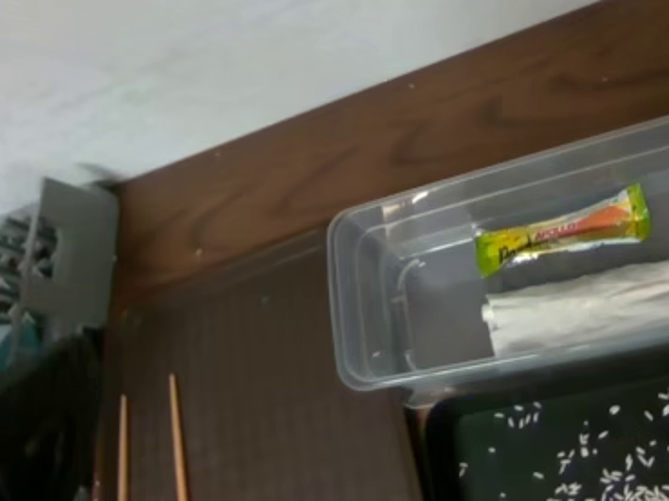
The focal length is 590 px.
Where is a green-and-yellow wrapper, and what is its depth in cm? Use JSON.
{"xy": [610, 221], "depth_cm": 44.5}
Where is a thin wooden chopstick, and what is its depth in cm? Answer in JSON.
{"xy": [176, 411], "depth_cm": 54.7}
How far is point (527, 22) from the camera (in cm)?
57.6
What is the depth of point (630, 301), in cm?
41.4
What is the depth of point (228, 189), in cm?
64.4
